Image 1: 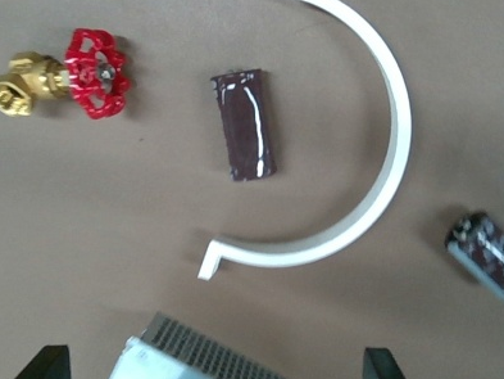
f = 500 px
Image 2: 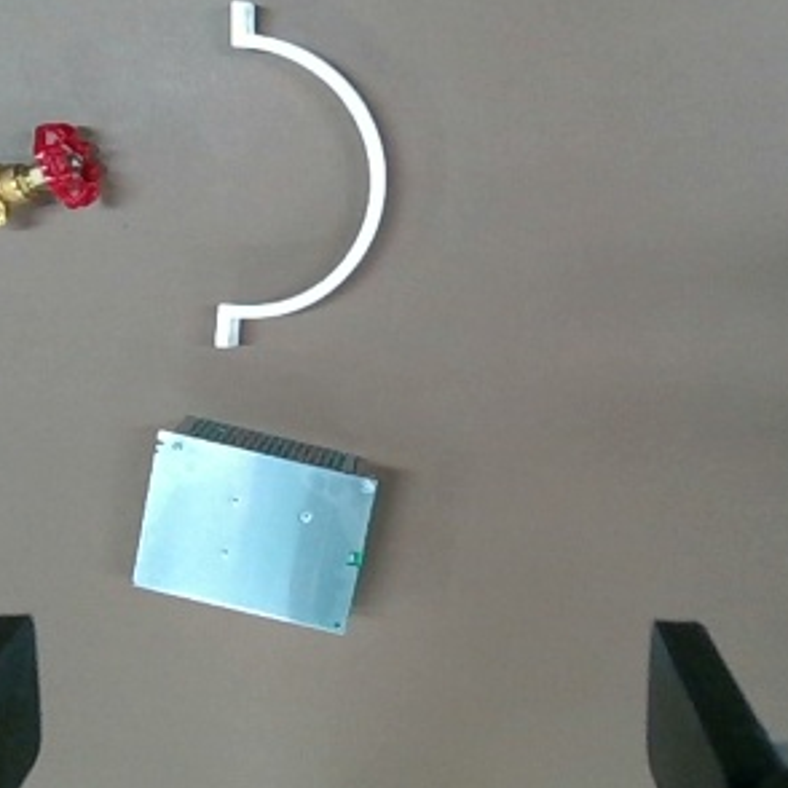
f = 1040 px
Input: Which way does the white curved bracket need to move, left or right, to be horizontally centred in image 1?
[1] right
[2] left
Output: [2]
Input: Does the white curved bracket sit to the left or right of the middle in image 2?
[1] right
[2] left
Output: [2]
